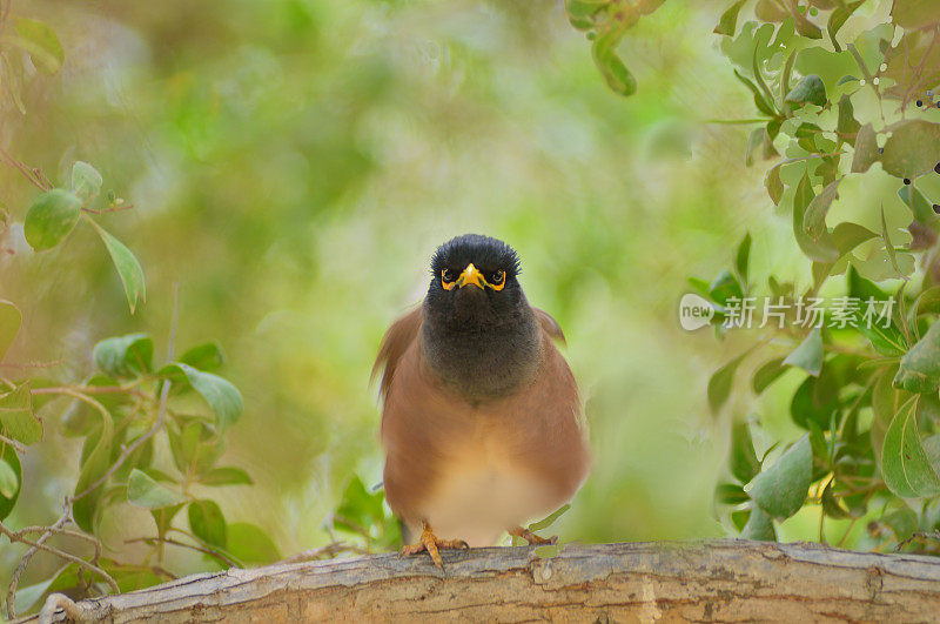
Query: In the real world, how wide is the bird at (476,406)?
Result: I'd estimate 99 millimeters.
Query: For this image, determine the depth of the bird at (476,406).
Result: 563 millimeters, roughly.
